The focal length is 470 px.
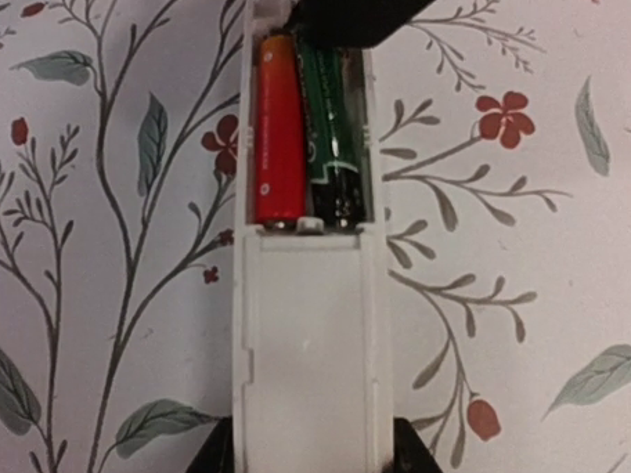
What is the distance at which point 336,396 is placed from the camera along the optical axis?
8.0 centimetres

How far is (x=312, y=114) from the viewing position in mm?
93

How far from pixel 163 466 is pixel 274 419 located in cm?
4.1

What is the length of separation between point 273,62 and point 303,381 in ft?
0.214

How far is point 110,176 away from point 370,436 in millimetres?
89

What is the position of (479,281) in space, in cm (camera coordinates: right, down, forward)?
(3.9, 1.1, 10.8)

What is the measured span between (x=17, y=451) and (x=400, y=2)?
13.9 cm

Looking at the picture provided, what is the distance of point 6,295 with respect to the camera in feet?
0.353

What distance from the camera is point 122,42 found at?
0.411 feet

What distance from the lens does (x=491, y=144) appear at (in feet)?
0.383

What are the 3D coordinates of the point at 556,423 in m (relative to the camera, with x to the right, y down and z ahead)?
(0.059, 0.047, 0.100)

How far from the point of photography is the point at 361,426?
78 millimetres

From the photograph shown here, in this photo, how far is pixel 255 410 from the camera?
7.9 cm

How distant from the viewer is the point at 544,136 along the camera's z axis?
117mm

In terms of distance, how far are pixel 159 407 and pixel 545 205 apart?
10.8cm

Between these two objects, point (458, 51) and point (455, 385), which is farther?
point (458, 51)

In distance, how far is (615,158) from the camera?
0.116 m

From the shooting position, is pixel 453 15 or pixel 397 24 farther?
pixel 453 15

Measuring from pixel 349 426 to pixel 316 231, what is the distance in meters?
0.036

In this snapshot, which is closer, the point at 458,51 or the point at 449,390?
the point at 449,390

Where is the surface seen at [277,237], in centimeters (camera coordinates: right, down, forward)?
(-0.7, 0.0, 8.8)
